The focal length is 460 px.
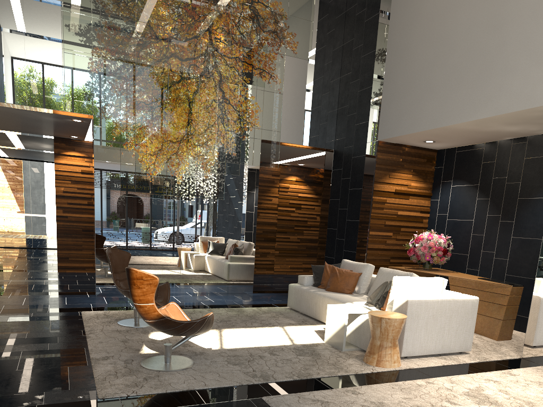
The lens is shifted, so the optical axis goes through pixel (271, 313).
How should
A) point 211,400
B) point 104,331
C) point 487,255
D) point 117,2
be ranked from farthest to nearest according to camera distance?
point 487,255 → point 117,2 → point 104,331 → point 211,400

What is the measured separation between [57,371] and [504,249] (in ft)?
20.8

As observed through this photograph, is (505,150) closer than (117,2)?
No

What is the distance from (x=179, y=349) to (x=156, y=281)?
1.17 meters

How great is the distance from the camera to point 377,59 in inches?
298

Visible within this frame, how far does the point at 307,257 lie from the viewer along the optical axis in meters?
12.4

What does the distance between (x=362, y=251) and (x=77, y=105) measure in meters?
5.12

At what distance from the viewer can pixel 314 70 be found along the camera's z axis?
328 inches

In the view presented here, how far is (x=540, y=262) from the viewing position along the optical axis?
5.08 meters

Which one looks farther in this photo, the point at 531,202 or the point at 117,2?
the point at 531,202

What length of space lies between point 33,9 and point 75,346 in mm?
5142

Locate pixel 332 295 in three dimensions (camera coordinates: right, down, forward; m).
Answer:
(0.84, -0.24, 6.28)

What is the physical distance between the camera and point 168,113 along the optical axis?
6.60 meters

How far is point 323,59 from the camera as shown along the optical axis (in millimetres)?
8360

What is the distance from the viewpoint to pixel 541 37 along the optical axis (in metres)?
5.00

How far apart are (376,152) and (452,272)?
236 cm

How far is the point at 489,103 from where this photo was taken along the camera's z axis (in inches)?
221

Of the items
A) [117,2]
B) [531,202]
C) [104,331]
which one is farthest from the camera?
[531,202]

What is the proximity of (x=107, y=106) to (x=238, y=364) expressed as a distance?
14.0 ft

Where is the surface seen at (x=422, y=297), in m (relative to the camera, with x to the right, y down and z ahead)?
(1.61, -0.17, 4.89)

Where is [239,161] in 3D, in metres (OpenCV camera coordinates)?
(-0.50, -2.39, 7.18)

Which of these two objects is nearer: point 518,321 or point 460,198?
point 518,321

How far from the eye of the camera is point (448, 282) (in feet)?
26.2
